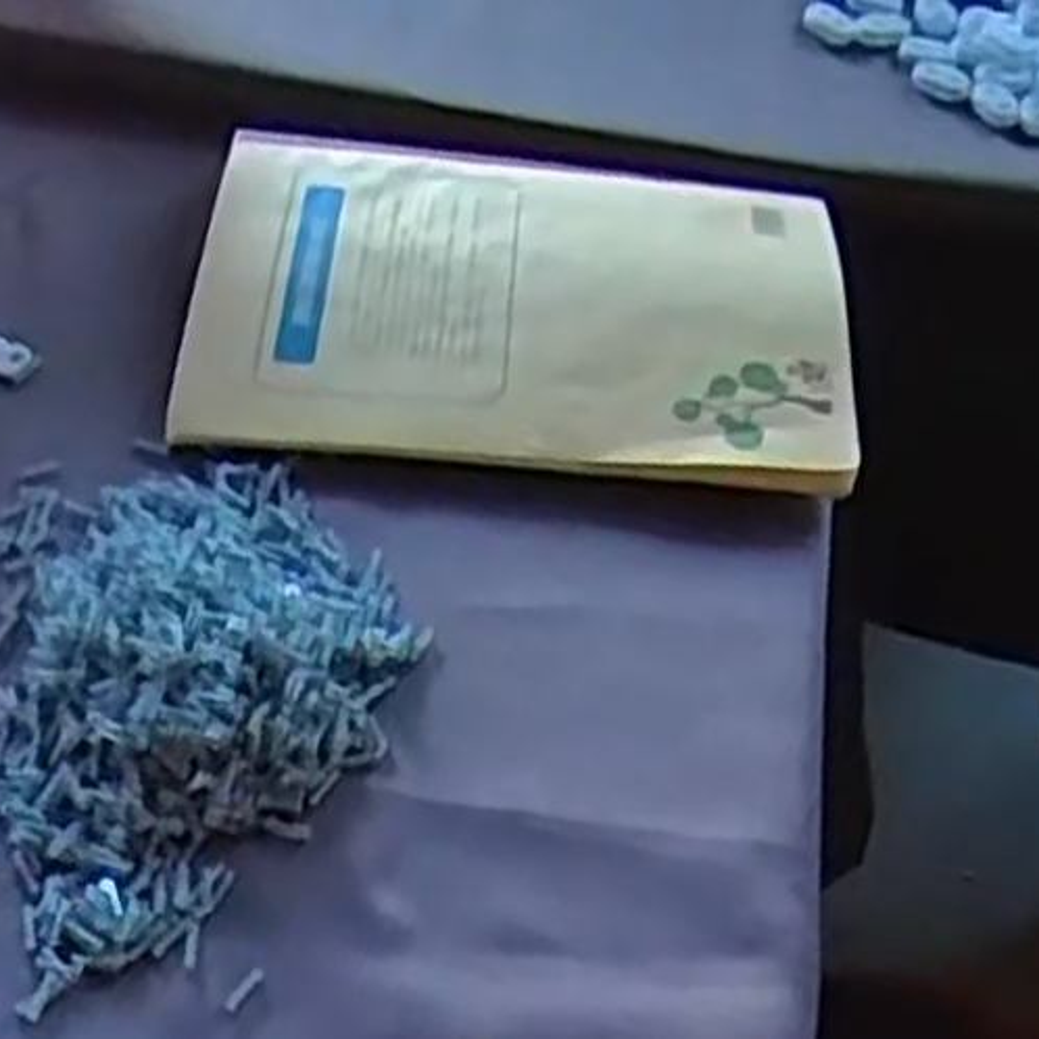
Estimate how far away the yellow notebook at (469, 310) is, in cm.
53.7
